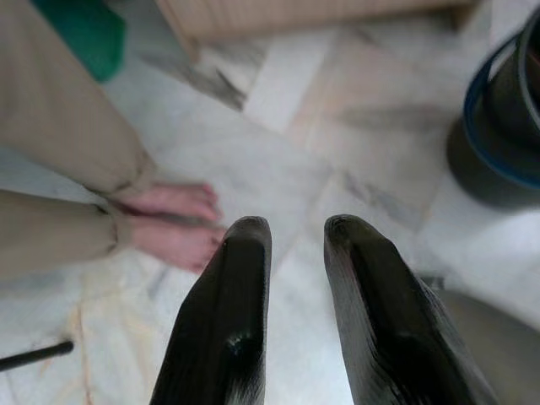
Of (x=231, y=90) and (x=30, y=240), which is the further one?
(x=231, y=90)

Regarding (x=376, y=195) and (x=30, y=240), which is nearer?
(x=30, y=240)

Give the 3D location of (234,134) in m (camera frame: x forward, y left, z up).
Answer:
(0.737, 0.084, 0.147)

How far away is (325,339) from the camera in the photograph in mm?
644

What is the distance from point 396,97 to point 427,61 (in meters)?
0.129

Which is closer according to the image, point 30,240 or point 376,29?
point 30,240

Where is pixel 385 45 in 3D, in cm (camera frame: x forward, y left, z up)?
(77.7, -25.1, 35.5)

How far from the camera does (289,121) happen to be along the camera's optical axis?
72.9 cm

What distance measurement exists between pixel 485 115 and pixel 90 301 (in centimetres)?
78.6

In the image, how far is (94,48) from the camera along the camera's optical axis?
0.786m

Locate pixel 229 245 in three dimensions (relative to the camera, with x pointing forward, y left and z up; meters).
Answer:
(0.073, 0.009, -0.009)

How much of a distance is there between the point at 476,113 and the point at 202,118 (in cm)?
52.0

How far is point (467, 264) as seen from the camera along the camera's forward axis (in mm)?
648

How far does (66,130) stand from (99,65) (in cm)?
54.2

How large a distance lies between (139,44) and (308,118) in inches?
18.08

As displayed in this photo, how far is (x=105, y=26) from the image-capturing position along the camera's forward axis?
803 mm

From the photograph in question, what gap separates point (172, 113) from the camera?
777 mm

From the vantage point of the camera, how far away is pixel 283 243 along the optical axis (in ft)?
2.244

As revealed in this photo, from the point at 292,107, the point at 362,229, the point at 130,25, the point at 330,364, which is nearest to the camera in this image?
the point at 362,229

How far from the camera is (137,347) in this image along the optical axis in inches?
26.85

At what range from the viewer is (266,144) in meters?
0.725

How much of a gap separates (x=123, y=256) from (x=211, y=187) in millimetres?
230

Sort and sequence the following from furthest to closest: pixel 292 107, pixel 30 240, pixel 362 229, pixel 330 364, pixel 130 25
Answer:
pixel 130 25
pixel 292 107
pixel 330 364
pixel 30 240
pixel 362 229
